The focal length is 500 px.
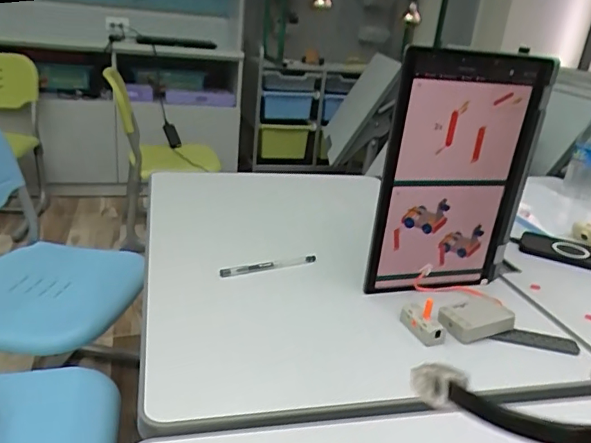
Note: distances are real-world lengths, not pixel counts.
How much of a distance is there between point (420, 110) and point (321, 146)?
5.291ft

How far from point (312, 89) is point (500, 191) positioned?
52.79 inches

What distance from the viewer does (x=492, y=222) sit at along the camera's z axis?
0.631 meters

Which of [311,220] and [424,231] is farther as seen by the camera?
[311,220]

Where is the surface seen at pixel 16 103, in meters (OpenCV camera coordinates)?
(-1.139, -0.480, 2.048)

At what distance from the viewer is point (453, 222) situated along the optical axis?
24.13 inches

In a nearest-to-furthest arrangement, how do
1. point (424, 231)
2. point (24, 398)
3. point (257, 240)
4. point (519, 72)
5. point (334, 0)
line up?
point (519, 72) → point (424, 231) → point (24, 398) → point (257, 240) → point (334, 0)

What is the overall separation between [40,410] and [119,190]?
1.619 metres

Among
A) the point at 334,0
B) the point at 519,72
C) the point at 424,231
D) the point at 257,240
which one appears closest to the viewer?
the point at 519,72

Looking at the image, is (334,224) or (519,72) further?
(334,224)

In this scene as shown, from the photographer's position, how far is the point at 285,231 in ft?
3.999

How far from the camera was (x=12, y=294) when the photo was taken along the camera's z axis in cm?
107.3

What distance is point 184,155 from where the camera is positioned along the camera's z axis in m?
2.068

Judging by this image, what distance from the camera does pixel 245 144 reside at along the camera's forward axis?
84.24 inches

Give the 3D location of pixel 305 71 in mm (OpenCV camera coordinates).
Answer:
(34, -524, 1755)

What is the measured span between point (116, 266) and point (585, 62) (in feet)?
5.902

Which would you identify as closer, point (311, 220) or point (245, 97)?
point (311, 220)

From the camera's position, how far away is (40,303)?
108.4cm

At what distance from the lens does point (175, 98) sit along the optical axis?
195.0 cm

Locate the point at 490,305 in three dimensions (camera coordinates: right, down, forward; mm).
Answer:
(232, 99, 599)

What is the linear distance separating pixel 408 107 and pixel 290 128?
1621 mm

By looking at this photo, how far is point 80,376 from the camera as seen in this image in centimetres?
87.2

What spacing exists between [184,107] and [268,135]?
366 millimetres
